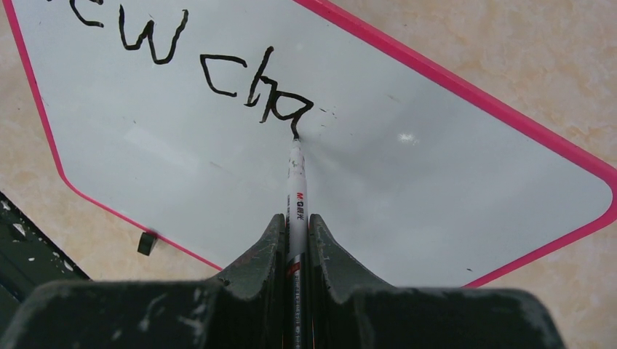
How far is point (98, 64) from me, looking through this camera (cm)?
approximately 19 cm
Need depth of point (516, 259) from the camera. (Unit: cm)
approximately 19 cm
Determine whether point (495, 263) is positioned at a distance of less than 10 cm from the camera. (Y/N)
N
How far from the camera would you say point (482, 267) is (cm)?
approximately 20 cm
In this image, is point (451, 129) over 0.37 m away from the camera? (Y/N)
N
